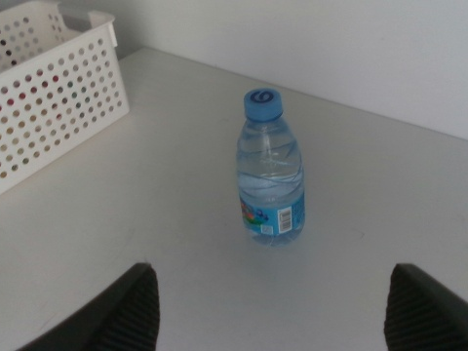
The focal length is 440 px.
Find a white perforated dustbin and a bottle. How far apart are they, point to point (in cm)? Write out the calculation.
White perforated dustbin: at (27, 89), depth ~ 51.4 cm
Bottle: at (272, 169), depth ~ 37.8 cm
Offset across the image ~ 29.3 cm
Depth offset = 51.4 - 37.8 = 13.6 cm
Total distance = sqrt(offset across the image**2 + depth offset**2) = sqrt(29.3**2 + 13.6**2) = 32.3 cm
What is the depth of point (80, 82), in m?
0.576
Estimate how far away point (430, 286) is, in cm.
10.0
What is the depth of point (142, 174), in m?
0.573
